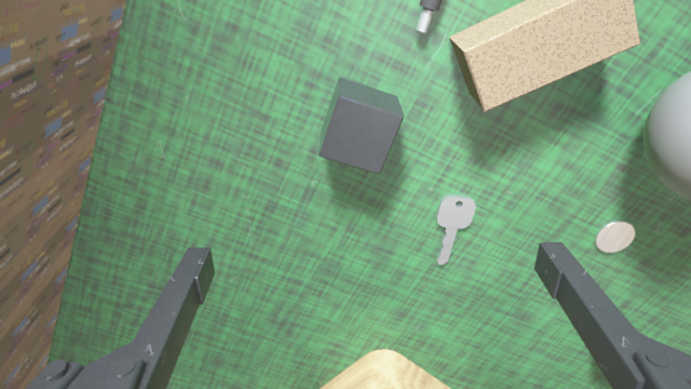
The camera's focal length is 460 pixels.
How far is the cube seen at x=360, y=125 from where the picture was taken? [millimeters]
206 mm

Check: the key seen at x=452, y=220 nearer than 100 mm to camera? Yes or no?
No

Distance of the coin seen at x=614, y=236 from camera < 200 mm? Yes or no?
No

